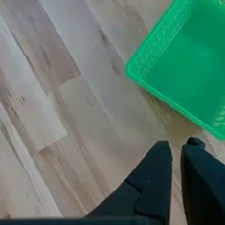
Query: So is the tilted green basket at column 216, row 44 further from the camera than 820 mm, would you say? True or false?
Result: false
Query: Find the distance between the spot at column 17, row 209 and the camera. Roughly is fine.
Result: It's about 324 mm away.
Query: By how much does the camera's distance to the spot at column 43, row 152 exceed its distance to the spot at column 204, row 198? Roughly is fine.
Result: It's 256 mm deeper.
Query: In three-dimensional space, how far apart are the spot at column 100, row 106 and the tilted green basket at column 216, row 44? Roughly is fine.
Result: Straight line: 146 mm.
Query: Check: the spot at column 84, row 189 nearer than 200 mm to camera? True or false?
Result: false
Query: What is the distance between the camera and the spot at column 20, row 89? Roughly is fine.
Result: It's 343 mm away.
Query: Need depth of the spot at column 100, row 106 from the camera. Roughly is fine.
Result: It's about 335 mm away.
